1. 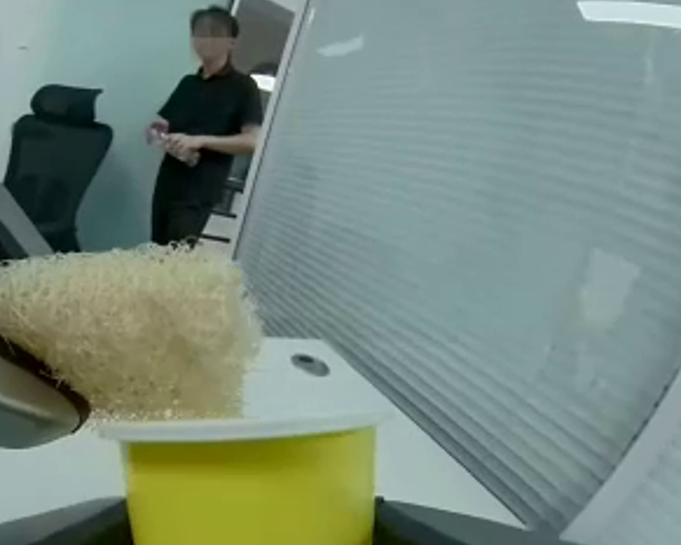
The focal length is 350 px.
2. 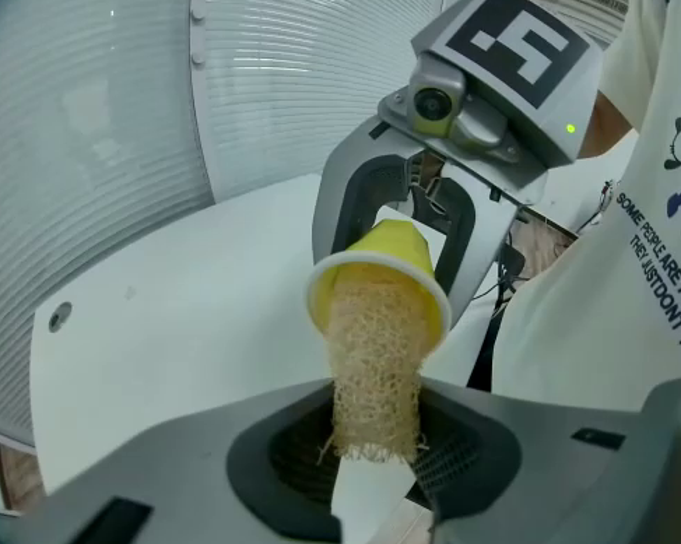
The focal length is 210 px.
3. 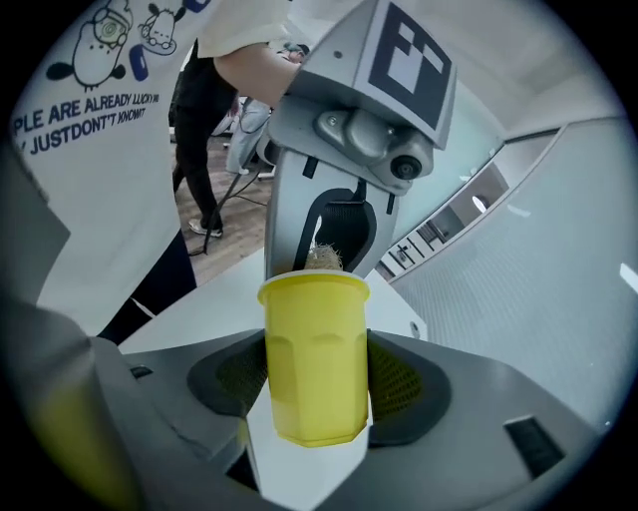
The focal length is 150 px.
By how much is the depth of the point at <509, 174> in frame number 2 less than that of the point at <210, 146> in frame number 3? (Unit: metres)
1.468
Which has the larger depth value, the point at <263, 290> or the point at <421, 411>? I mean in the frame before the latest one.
point at <263, 290>
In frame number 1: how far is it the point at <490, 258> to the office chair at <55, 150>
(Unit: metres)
1.500
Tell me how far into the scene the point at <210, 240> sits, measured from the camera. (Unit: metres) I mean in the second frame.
0.360
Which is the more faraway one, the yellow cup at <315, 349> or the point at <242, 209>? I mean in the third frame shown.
point at <242, 209>
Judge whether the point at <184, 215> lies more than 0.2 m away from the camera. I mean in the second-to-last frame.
yes
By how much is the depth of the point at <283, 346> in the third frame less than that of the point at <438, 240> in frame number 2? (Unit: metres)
0.343
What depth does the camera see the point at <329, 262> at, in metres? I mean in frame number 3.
0.093
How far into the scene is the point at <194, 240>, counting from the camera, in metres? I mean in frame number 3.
0.873
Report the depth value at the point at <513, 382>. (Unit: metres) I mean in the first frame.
0.462
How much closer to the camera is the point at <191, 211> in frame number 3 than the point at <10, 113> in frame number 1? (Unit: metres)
0.196
